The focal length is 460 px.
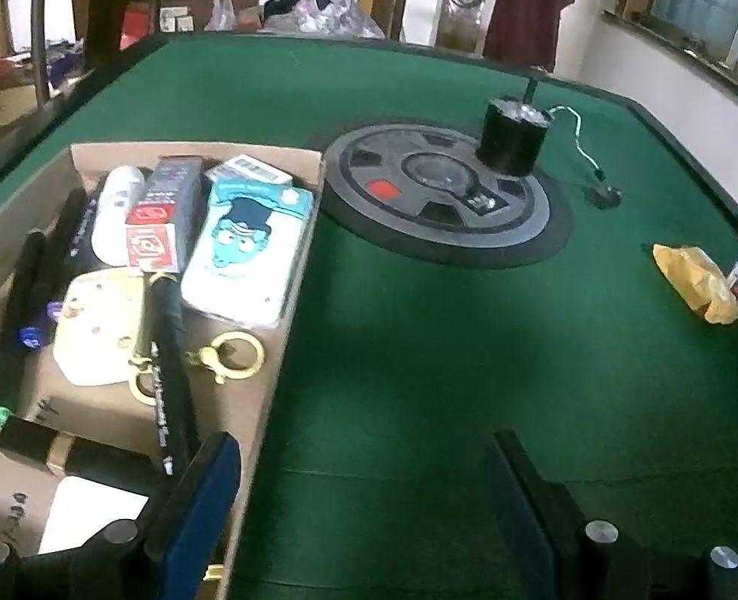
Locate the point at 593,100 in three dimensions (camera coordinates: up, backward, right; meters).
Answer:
(0.323, -0.626, 0.358)

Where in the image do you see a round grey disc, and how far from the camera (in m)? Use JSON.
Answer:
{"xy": [438, 192], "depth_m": 0.334}

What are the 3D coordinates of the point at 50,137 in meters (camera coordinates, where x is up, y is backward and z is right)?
(0.165, -0.353, -0.310)

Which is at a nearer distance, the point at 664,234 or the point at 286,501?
the point at 286,501

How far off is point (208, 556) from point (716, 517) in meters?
0.25

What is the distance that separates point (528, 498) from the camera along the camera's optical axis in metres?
0.08

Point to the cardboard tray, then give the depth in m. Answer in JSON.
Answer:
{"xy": [273, 372], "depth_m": 0.188}

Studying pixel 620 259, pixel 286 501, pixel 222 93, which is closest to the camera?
pixel 286 501

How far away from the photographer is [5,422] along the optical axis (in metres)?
0.14

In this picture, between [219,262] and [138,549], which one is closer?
[138,549]

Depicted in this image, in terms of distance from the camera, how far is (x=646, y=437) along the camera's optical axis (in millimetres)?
207

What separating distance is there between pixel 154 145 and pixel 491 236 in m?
0.24

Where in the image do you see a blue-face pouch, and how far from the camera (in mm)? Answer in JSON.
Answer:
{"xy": [243, 252], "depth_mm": 211}

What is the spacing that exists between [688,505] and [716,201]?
451 mm

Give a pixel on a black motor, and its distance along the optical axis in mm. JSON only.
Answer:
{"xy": [513, 136], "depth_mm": 349}

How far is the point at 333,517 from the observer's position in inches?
6.46

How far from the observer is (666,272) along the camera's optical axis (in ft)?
1.00

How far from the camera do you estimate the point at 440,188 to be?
1.112 feet

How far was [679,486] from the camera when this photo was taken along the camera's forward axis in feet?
0.61

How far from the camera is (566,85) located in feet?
2.09

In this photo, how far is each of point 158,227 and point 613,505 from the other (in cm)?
24.5
